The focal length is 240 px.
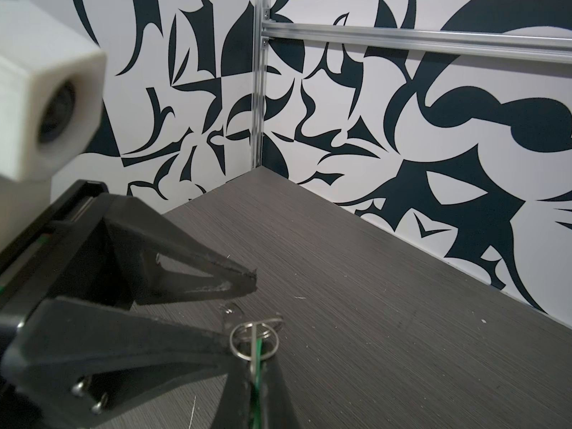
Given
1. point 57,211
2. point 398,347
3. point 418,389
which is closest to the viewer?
point 57,211

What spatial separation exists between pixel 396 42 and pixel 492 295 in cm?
54.5

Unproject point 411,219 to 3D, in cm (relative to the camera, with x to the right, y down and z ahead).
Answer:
(32.6, 1.3, 68.9)

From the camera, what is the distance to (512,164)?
533 millimetres

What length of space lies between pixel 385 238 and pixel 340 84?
1.318 ft

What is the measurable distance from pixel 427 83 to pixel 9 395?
27.71 inches

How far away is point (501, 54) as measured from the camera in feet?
1.512

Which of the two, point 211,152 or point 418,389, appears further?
point 211,152

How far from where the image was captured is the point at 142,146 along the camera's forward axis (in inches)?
23.31

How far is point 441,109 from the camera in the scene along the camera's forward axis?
56.4 centimetres

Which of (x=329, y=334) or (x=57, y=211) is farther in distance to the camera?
(x=329, y=334)

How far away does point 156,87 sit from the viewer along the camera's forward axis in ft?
1.840

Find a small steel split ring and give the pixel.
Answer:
(254, 333)

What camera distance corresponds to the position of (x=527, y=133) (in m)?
0.505

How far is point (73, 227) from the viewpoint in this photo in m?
0.094

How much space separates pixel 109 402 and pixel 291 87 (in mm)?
802

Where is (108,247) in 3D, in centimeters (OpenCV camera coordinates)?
(-8.8, 1.6, 10.8)

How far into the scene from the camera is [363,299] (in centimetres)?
52.5
